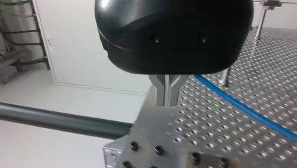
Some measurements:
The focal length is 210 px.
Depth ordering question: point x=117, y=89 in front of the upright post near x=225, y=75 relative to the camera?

Nope

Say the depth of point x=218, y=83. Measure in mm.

402 millimeters

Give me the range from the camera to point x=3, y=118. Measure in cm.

36.2 centimeters

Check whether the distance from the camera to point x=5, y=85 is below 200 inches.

Yep

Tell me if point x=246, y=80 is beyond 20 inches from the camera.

Nope

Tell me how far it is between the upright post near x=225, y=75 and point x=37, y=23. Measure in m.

1.761 meters

